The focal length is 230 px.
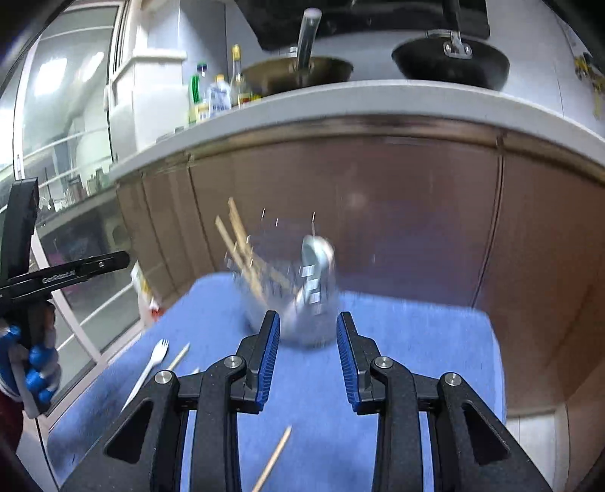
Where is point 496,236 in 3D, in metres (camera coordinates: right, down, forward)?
(0.276, -0.032, 0.258)

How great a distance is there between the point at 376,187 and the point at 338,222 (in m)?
0.08

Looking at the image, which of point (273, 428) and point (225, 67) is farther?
point (225, 67)

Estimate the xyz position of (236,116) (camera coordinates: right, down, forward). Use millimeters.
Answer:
(-119, -235, 323)

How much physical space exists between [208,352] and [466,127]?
0.48 metres

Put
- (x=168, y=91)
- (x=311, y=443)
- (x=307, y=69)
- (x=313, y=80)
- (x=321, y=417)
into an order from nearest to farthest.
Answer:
(x=311, y=443)
(x=321, y=417)
(x=307, y=69)
(x=313, y=80)
(x=168, y=91)

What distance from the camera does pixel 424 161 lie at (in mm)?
260

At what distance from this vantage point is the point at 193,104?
554 mm

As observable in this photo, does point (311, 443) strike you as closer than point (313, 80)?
Yes

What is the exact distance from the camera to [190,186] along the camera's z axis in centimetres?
45.2

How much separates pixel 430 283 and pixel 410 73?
1.615 feet

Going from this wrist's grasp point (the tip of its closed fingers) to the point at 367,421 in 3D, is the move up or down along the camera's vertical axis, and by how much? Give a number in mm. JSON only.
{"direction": "down", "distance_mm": 142}

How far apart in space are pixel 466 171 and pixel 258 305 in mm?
335

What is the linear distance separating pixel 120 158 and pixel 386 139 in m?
0.80

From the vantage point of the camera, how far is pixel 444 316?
0.32 m

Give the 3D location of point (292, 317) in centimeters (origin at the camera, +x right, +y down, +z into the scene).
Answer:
(-2.0, 7.6, 29.2)

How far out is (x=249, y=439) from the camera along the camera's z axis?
0.19 m

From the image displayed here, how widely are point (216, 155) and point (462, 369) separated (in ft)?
1.73

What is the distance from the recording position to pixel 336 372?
0.27 meters

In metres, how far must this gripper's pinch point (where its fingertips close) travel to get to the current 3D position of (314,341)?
0.19

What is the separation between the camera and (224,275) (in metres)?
0.51

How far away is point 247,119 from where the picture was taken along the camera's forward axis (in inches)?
12.56

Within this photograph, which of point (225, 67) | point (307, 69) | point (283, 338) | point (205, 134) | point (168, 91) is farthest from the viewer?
point (225, 67)

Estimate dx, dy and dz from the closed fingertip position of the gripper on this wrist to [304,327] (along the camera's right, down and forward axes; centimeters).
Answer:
(-0.6, 5.4, 16.5)

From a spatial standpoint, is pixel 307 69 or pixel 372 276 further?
pixel 307 69

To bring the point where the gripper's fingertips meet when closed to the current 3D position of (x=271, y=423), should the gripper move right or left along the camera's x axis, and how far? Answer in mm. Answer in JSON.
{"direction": "left", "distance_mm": 42}

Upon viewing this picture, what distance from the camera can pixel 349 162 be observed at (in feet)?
0.99
